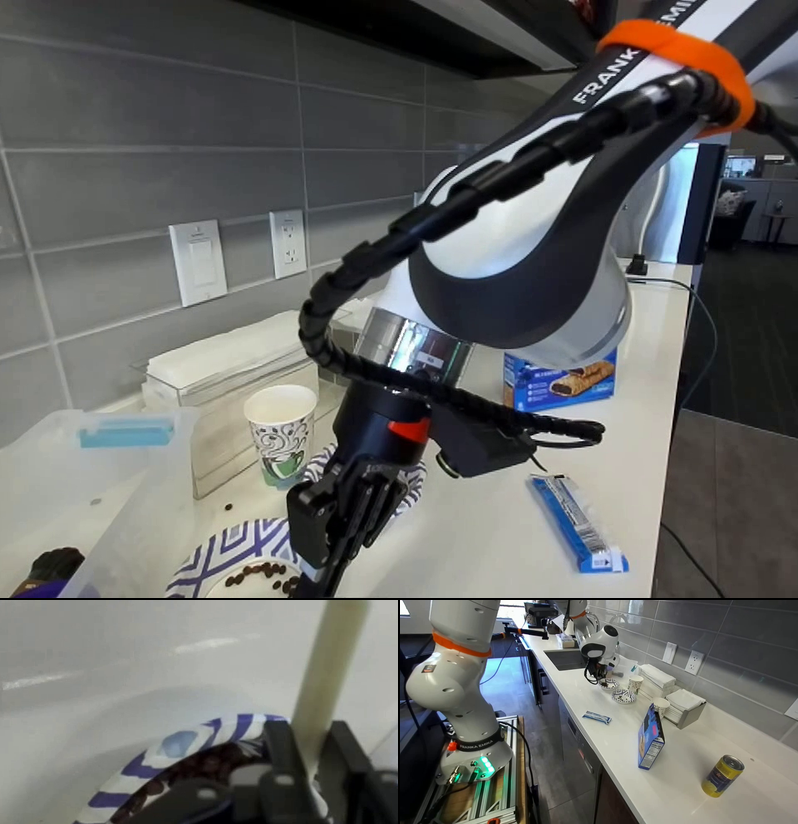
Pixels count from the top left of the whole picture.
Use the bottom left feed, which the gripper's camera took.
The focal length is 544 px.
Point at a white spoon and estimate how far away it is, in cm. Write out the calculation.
Position in the image: (331, 662)
Edge pixels: (303, 675), (342, 687)
Apparent size = √((342 - 303)² + (687 - 675)²) = 41 px
Physical size ≈ 1.1 cm
Distance = focal length · physical size / apparent size = 544 · 1.1 / 41 = 14.6 cm
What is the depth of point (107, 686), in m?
0.21
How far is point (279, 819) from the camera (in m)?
0.10
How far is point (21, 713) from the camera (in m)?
0.20
